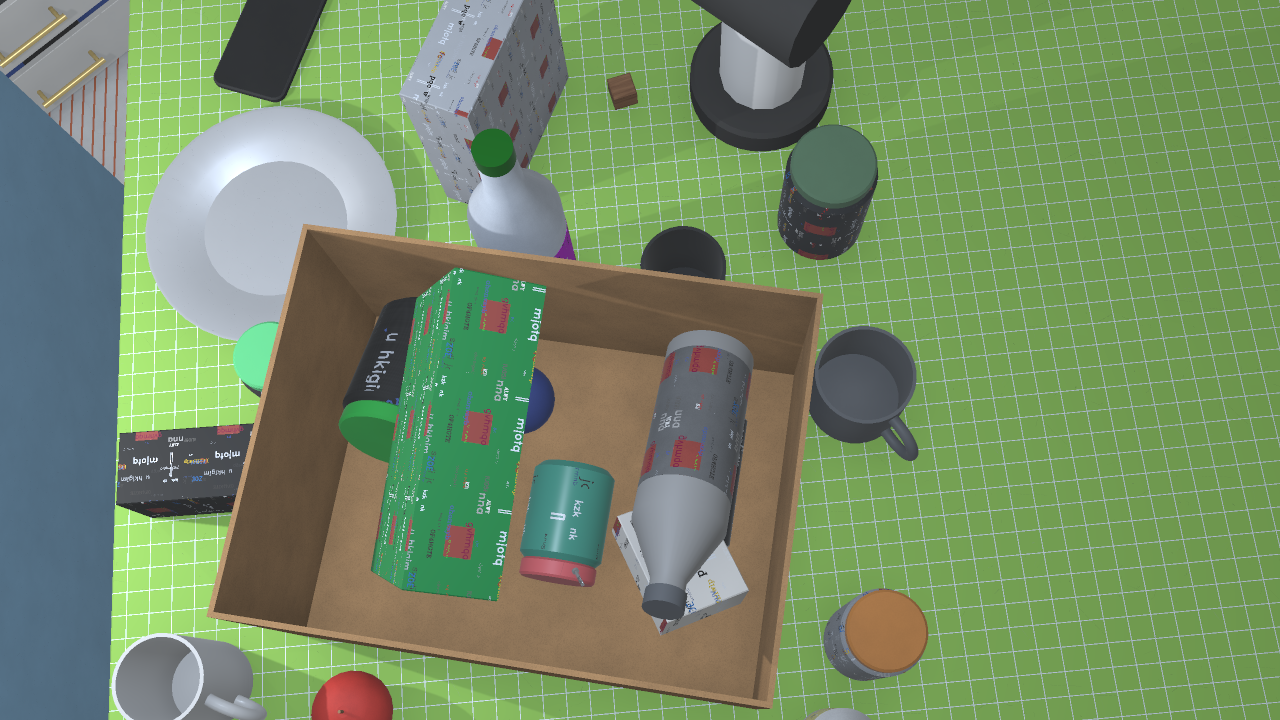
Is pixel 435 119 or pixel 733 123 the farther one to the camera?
pixel 733 123

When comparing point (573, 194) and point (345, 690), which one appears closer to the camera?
point (345, 690)

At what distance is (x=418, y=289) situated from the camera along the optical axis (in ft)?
3.453

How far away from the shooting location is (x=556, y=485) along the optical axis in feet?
3.395

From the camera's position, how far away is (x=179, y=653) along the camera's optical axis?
105.9 cm

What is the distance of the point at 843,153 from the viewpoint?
1.040 m

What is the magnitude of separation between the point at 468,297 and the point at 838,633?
392 mm

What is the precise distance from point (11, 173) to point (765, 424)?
3.323ft

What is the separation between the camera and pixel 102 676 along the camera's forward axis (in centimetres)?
162.5

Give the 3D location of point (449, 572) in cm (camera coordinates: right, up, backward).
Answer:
(-12.1, -13.5, -78.5)

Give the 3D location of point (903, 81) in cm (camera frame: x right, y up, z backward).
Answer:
(25.7, 27.2, -120.4)

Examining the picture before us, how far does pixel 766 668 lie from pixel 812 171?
0.410 m

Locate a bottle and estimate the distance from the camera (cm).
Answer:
(690,463), 88.4 cm

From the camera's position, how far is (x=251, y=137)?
1201 mm

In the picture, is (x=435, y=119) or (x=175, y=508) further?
(x=175, y=508)

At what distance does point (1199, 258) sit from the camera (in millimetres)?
1142

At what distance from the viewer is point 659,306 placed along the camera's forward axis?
994mm

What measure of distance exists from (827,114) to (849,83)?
4.0 cm
